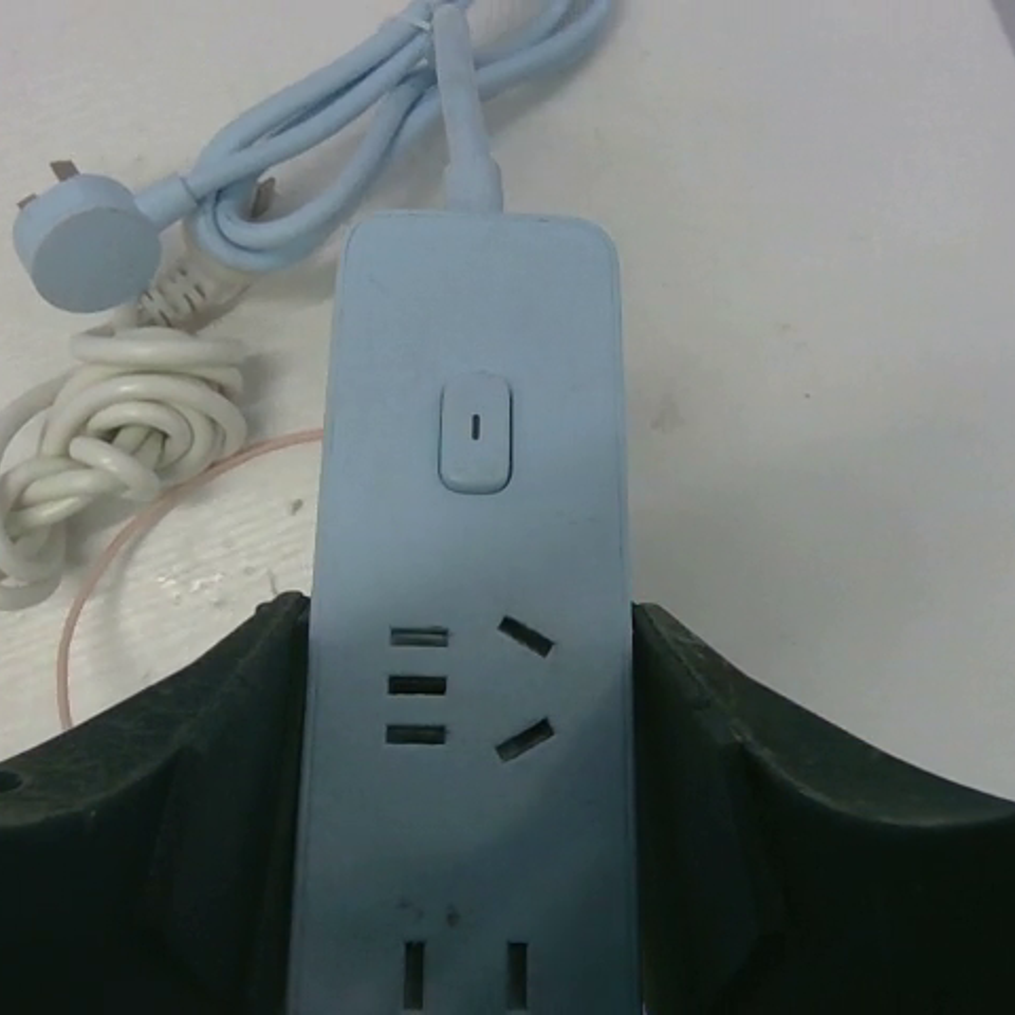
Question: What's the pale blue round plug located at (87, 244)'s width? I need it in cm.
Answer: 3.6 cm

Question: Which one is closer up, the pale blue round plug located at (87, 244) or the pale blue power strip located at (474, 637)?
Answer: the pale blue power strip

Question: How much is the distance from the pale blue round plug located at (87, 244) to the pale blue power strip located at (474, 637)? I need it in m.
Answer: 0.192 m

